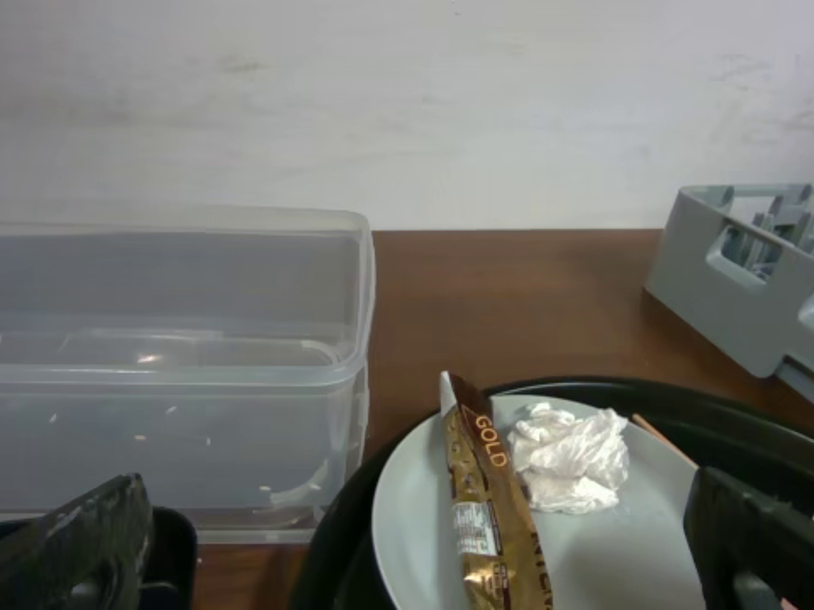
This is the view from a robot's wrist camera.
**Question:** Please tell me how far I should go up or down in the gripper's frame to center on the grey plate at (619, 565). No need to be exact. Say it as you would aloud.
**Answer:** Sixteen centimetres down.

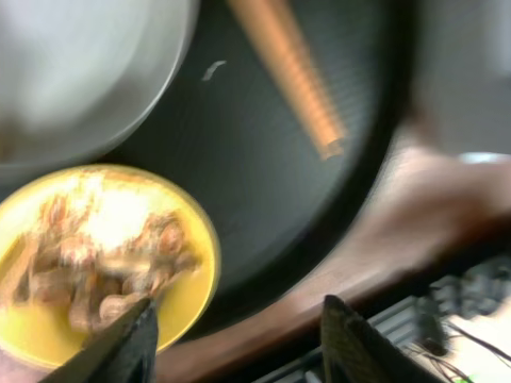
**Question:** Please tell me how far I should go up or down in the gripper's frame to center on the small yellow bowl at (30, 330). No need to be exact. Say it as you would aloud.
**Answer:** Eight centimetres down.

